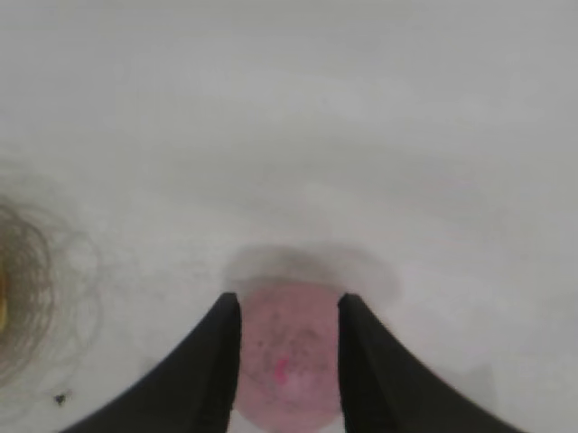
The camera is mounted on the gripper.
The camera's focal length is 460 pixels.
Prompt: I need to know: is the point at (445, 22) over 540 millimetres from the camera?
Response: No

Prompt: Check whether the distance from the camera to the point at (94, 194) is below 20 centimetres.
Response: No

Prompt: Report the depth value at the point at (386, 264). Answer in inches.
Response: 8.8 inches

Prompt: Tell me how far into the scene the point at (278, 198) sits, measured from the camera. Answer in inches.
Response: 9.2 inches

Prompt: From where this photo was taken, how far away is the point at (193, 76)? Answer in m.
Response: 0.253 metres

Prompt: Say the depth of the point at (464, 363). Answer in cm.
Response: 21.5 centimetres

